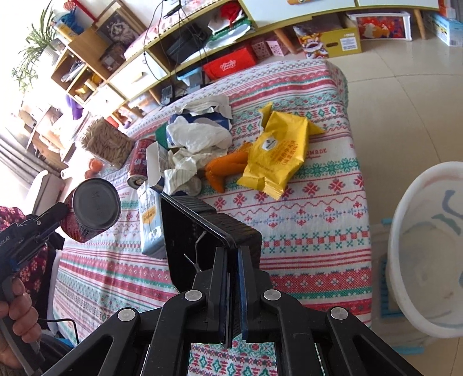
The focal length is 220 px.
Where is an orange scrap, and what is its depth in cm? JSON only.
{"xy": [229, 168], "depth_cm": 25.8}
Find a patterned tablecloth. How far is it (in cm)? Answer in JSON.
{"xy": [318, 220], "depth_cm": 19.7}
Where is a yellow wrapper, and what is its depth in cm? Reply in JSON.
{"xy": [278, 156], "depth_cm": 23.4}
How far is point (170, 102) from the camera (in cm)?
101.9
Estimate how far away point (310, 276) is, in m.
0.178
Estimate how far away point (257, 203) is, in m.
0.237
